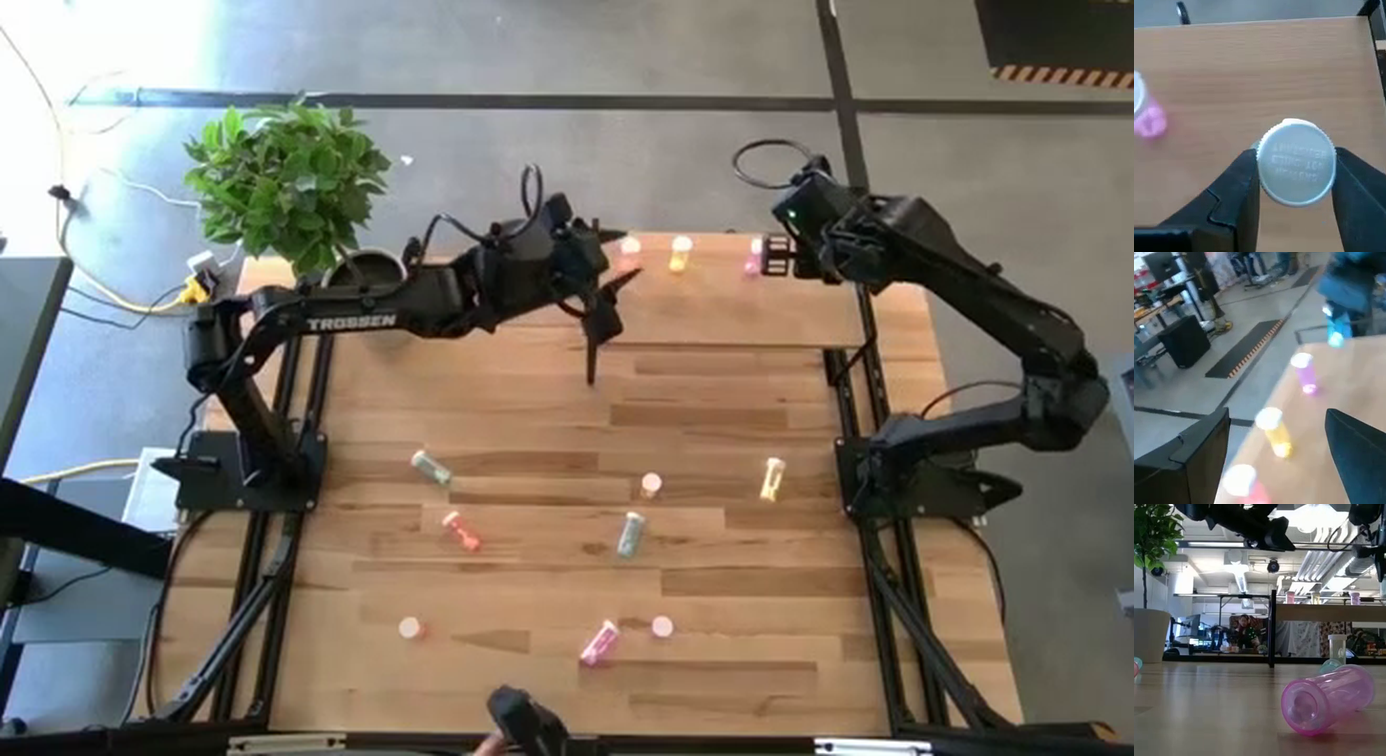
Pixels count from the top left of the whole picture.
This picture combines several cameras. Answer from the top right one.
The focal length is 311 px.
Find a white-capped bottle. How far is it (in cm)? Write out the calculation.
Position in the image: (1296, 162)
Edge pixels: (1296, 119), (1296, 206)
Span in pixels = 206 - 119 = 87 px
True span ≈ 2.7 cm
Depth = focal length × true span / span in pixels = 311 × 2.7 / 87 = 9.7 cm
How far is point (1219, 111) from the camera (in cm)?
20.8
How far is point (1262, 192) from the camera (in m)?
0.192
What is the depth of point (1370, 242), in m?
0.071
